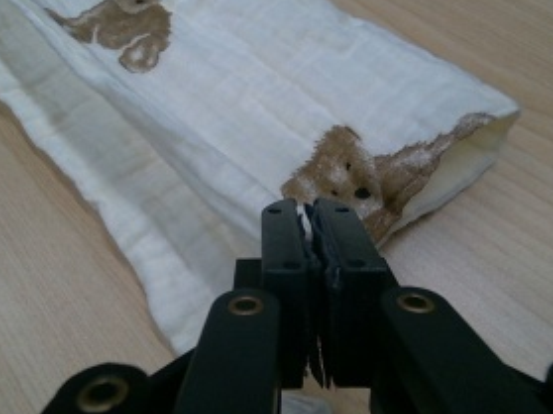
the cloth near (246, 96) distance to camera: 7 inches
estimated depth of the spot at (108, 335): 5 inches
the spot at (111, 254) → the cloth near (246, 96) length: 3 inches
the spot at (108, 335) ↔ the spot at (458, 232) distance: 5 inches
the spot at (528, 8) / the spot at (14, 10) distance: 10 inches
